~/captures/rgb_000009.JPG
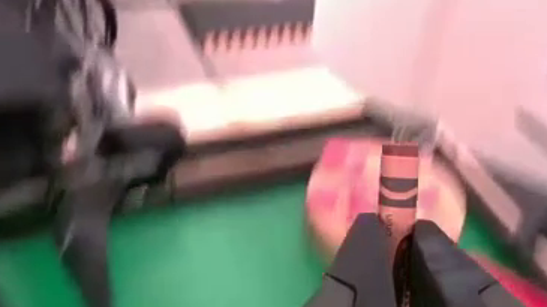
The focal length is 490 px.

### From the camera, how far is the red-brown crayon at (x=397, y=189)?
Somewhere near 10.2 cm.

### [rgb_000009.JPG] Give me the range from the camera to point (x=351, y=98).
The depth is 55.0 cm.

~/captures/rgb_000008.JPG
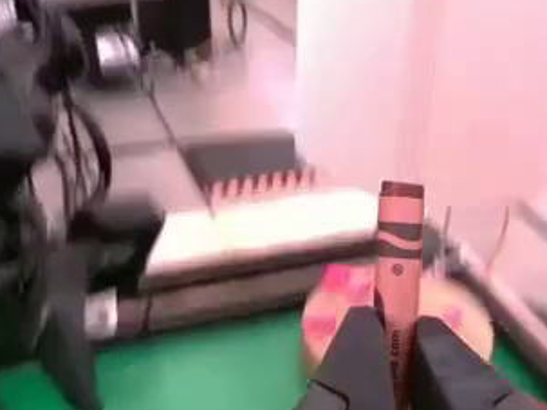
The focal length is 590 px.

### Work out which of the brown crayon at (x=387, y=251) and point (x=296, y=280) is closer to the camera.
I'd say the brown crayon at (x=387, y=251).

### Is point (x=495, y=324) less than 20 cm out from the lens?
nope

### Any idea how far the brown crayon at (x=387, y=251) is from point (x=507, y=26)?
About 19.0 cm, straight-line.

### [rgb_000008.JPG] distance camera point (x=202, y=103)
312.2 cm, roughly.

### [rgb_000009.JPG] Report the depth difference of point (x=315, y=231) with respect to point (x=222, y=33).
Depth difference is -186.5 cm.

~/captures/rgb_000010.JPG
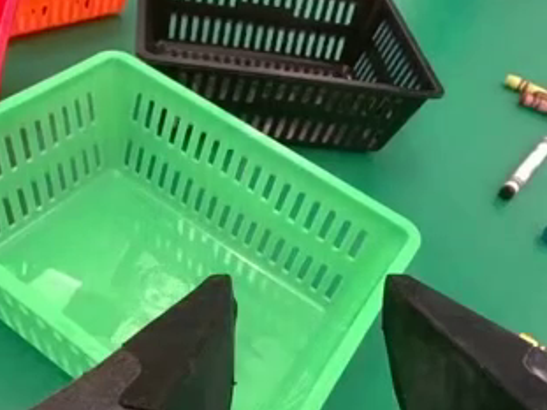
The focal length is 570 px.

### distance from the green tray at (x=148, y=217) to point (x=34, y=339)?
Just about 7.9 cm.

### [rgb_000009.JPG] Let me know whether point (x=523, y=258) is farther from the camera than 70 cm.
nope

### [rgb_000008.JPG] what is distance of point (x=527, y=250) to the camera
201.7 cm, roughly.

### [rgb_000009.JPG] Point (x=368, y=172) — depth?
42.3 cm, roughly.

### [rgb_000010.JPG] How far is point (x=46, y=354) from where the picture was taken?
The camera is 20.2 cm from point (x=46, y=354).

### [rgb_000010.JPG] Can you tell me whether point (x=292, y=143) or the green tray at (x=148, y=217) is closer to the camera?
The green tray at (x=148, y=217).

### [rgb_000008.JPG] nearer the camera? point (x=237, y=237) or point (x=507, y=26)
It's point (x=507, y=26).

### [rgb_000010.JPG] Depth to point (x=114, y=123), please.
That's 25.5 cm.

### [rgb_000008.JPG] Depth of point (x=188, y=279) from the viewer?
Roughly 48.8 cm from the viewpoint.

